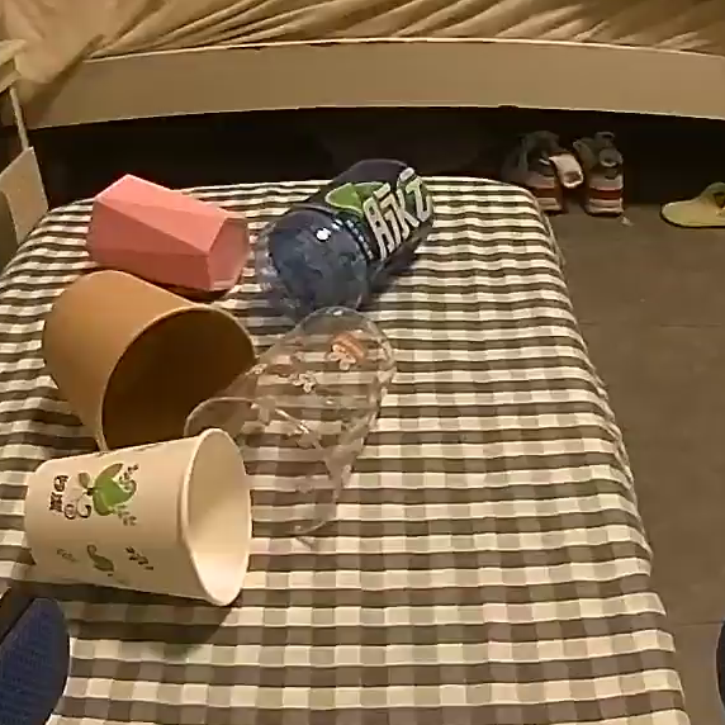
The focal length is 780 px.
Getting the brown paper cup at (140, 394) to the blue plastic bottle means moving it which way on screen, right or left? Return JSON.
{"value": "right"}
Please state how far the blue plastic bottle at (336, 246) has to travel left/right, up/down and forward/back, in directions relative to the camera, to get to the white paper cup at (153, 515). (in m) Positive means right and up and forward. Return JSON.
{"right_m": -0.055, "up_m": -0.124, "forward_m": -0.160}
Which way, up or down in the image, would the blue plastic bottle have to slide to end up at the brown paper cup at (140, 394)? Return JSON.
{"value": "down"}
